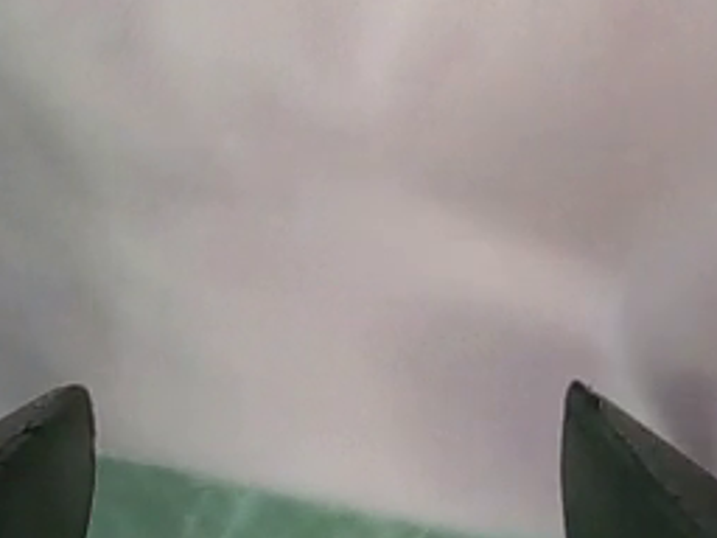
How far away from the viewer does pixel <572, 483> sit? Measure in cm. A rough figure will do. Estimated at 14 cm.
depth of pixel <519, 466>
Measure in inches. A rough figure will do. Pixel <519, 466> sits about 7 in away.
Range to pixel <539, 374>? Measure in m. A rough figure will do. The camera is 0.18 m from pixel <539, 374>.
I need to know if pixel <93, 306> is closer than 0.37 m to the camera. yes
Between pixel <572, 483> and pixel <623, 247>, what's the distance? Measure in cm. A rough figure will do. roughly 4 cm
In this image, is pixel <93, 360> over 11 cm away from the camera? yes
